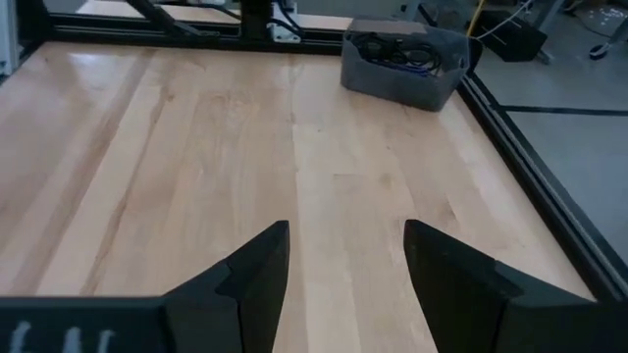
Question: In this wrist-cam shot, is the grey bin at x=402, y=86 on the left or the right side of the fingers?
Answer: right

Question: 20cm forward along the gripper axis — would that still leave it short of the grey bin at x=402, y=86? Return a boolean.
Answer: true

